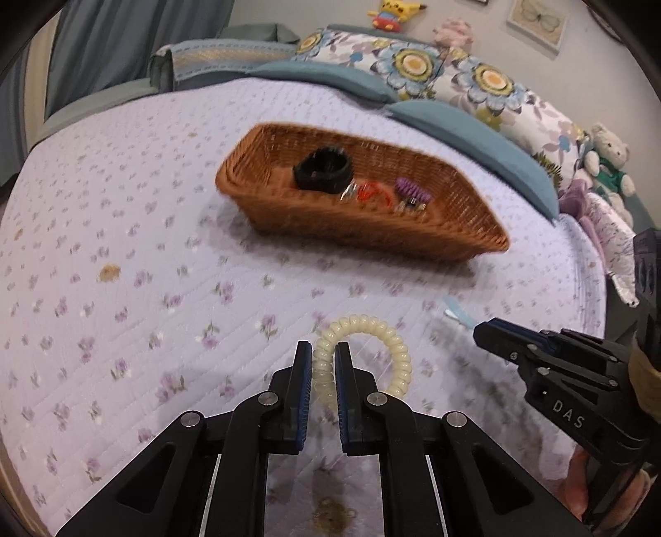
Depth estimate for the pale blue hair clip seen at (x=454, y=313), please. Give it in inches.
8.3
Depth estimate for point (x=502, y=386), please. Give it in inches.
6.5
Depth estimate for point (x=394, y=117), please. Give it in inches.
26.8
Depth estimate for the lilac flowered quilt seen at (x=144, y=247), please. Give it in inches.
6.9
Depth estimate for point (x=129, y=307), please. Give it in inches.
5.5
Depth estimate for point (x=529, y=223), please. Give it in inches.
17.8
